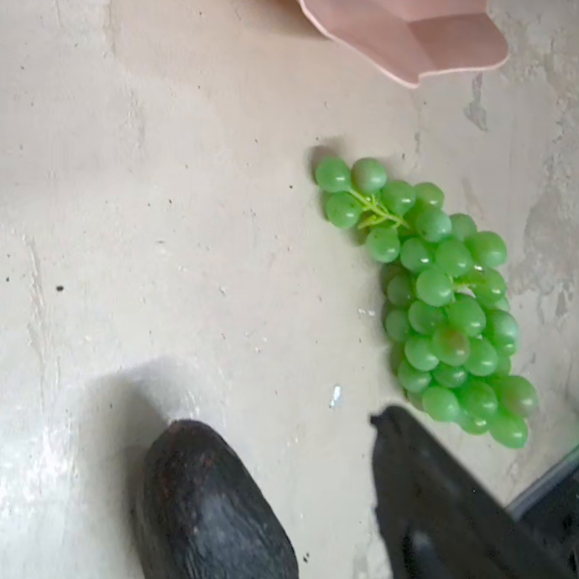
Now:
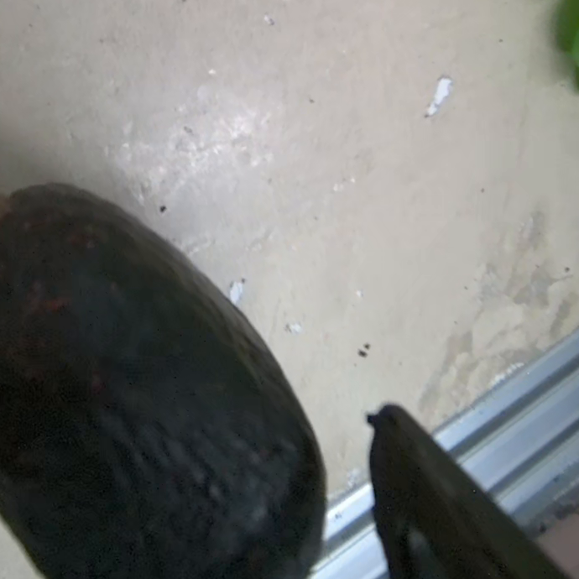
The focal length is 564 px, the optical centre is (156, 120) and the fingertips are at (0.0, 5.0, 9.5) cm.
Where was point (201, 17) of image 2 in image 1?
[231, 346]
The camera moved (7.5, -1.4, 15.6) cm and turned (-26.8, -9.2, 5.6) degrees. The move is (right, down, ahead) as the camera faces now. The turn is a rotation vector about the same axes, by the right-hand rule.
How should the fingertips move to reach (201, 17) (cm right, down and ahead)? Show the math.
Same point in image 1: (231, 346)
Lens distortion: small
Corrected for the turn = (231, 346) rotated by (26.8, 9.2, -5.6) degrees = (328, 61)
Parallax in x = 328 - 201 = 127 px
Pixels from centre = 328 - 156 = 172 px
Depth = (focal length · move right - pixels from centre · move ahead) / parallax = (564 · 7.5 - 172 · 15.6) / 127 = (4230 - 2683.2) / 127 = 1546.8 / 127 = 12.2 cm
Right of the camera = (x - centre x) · depth / focal length = (201 - 156) · 12.2 / 564 = 1.0 cm
Down from the camera = (y - centre y) · depth / focal length = (17 - 120) · 12.2 / 564 = -2.2 cm
Offset = (right, down, depth) - fingertips = (1.0, -2.2, 12.2) - (0.0, 5.0, 9.5) = (1.0, -7.2, 2.7) cm
Between the fingers? no
